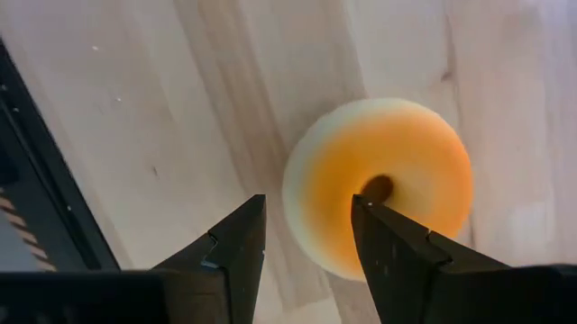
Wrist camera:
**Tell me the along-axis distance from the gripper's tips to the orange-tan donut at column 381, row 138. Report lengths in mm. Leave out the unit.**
17

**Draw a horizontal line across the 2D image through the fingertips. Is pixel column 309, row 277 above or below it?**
below

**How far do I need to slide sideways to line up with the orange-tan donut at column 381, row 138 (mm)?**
27 to the right

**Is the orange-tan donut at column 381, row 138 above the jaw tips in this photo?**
yes

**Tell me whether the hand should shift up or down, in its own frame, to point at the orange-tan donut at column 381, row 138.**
up

